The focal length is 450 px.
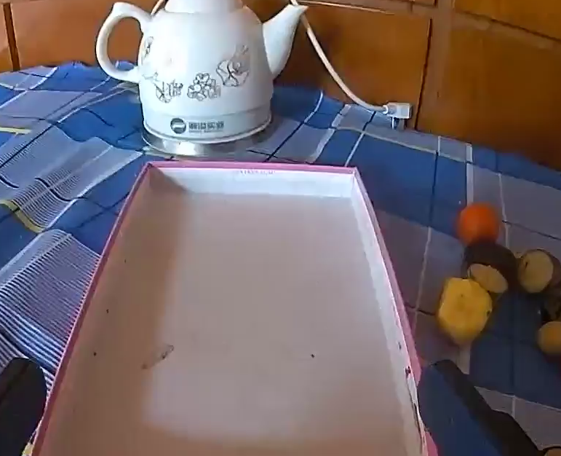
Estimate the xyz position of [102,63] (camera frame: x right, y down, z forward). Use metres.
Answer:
(-0.202, -0.193, 0.464)

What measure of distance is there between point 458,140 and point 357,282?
365 millimetres

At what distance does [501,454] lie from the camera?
0.070 metres

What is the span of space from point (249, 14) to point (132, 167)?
204mm

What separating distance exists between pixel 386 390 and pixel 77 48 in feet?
2.444

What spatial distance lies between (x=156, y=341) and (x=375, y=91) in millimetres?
461

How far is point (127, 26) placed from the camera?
0.647 m

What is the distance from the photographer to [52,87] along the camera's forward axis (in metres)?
0.652

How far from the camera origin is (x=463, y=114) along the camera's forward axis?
55.9 centimetres

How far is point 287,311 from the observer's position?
0.291 metres

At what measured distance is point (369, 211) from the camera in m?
0.338

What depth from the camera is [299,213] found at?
38.2 cm

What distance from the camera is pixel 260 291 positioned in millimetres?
305

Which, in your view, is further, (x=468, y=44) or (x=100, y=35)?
(x=468, y=44)

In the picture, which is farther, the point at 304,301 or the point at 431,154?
the point at 431,154

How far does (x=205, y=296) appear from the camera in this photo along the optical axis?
0.973ft

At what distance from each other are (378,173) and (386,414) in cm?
27.8

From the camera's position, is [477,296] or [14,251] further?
[14,251]

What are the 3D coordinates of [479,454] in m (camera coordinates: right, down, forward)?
(0.042, 0.046, 0.077)

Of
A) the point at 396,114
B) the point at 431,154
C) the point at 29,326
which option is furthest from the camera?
the point at 396,114

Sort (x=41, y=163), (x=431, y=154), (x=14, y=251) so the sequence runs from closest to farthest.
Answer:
(x=14, y=251)
(x=41, y=163)
(x=431, y=154)

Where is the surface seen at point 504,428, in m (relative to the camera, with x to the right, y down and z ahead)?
(0.048, 0.041, 0.078)

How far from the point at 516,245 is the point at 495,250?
0.219 ft
